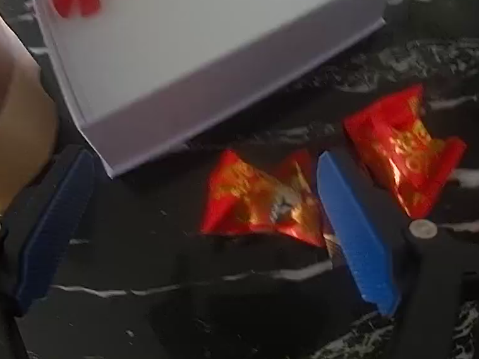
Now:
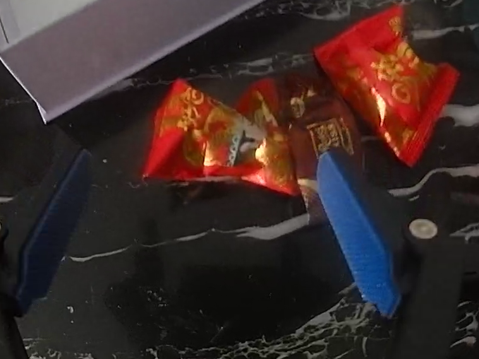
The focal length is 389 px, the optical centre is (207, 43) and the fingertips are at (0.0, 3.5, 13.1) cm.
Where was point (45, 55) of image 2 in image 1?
[116, 127]
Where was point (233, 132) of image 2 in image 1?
[275, 198]
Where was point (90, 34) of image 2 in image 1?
[157, 111]
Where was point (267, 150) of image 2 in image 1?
[301, 212]
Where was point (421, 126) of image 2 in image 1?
[429, 191]
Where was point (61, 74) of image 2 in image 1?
[128, 140]
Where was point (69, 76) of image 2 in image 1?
[134, 141]
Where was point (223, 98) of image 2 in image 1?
[267, 167]
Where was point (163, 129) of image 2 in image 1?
[219, 193]
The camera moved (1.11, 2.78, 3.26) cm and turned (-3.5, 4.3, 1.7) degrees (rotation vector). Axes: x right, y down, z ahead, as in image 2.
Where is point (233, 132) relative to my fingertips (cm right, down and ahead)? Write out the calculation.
Match in image 1: (275, 198)
Lens distortion: too large to triangulate
Estimated depth ≈ 14.2 cm
Right of the camera = (x − centre x) × depth ÷ focal length = (233 − 207) × 14.2 ÷ 389 = 0.9 cm
Down from the camera = (y − centre y) × depth ÷ focal length = (132 − 43) × 14.2 ÷ 389 = 3.2 cm
From the fingertips = (right, down, depth) − fingertips = (0.9, 3.2, 14.2) − (0.0, 3.5, 13.1) = (0.9, -0.3, 1.1) cm
Would closing now pinch that exact spot? maybe
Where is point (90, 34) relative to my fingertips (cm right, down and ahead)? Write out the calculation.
Match in image 1: (157, 111)
Lens distortion: small
Without the rotation = (157, 111) rotated by (3.5, -4.3, -1.7) degrees = (129, 89)
Disparity in y = 89 − 34 = 55 px
Pixels from centre = 89 − 43 = 46 px
Depth = (focal length × move down − pixels from centre × move ahead) ÷ disparity = (389 × 2.78 − 46 × 3.26) ÷ 55 = (1081.42 − 149.96) ÷ 55 = 931.46 ÷ 55 = 16.9 cm
Right of the camera ≈ -5.3 cm
Down from the camera ≈ -0.4 cm
From the fingertips = (right, down, depth) − fingertips = (-5.3, -0.4, 16.9) − (0.0, 3.5, 13.1) = (-5.3, -3.9, 3.8) cm
Would closing now pinch that exact spot? no
